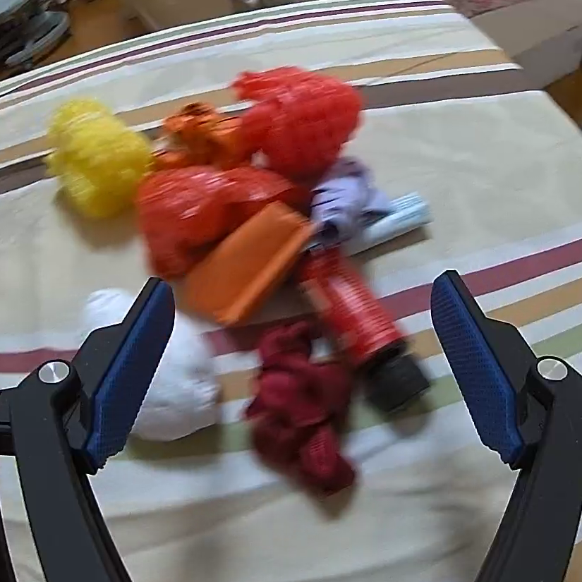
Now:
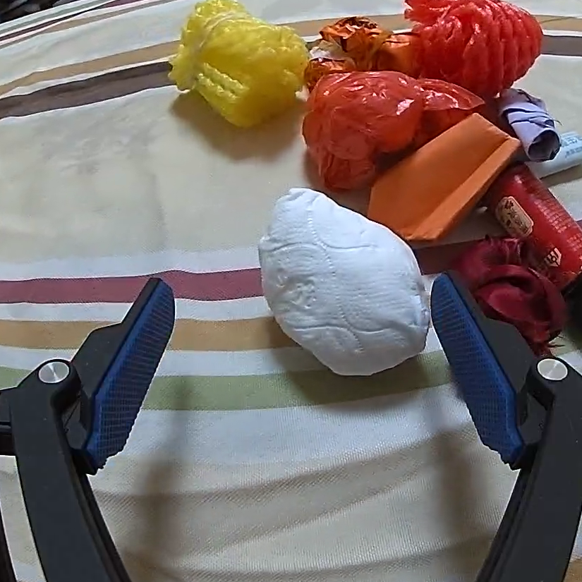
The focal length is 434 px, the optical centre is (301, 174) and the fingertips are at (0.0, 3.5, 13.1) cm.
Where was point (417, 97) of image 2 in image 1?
[214, 194]
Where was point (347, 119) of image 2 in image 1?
[155, 220]
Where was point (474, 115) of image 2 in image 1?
[273, 204]
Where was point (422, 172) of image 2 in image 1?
[228, 260]
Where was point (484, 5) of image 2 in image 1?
[292, 87]
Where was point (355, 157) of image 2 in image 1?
[168, 251]
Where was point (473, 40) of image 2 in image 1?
[278, 126]
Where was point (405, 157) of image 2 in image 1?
[216, 246]
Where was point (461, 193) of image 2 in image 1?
[257, 281]
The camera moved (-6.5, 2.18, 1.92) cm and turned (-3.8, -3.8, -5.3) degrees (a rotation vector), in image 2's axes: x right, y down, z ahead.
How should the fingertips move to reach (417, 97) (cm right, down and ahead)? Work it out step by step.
Same point in image 1: (214, 194)
Lens distortion: small
Corrected for the turn = (214, 194) rotated by (3.8, 3.8, 5.3) degrees = (243, 158)
Parallax in x = 243 − 417 = -174 px
Pixels from centre = 243 − 301 = -58 px
Depth = (focal length × move right − pixels from centre × move ahead) ÷ parallax = (434 × (-6.5) − (-58) × 1.92) ÷ (-174) = (-2821 − (-111.36)) ÷ (-174) = -2709.64 ÷ (-174) = 15.6 cm
Right of the camera ≈ 4.3 cm
Down from the camera ≈ -2.9 cm
Offset = (right, down, depth) − fingertips = (4.3, -2.9, 15.6) − (0.0, 3.5, 13.1) = (4.3, -6.4, 2.5) cm
Between the fingers? no
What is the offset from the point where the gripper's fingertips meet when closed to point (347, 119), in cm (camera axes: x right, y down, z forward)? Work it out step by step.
Same point in image 1: (155, 220)
Lens distortion: small
Corrected for the turn = (155, 220) rotated by (3.8, 3.8, 5.3) degrees = (185, 178)
Parallax in x = 185 − 347 = -162 px
Pixels from centre = 185 − 301 = -116 px
Depth = (focal length × move right − pixels from centre × move ahead) ÷ parallax = (434 × (-6.5) − (-116) × 1.92) ÷ (-162) = (-2821 − (-222.72)) ÷ (-162) = -2598.28 ÷ (-162) = 16.0 cm
Right of the camera = (x − centre x) × depth ÷ focal length = (347 − 301) × 16.0 ÷ 434 = 1.7 cm
Down from the camera = (y − centre y) × depth ÷ focal length = (119 − 174) × 16.0 ÷ 434 = -2.0 cm
Offset = (right, down, depth) − fingertips = (1.7, -2.0, 16.0) − (0.0, 3.5, 13.1) = (1.7, -5.5, 2.9) cm
Between the fingers? no
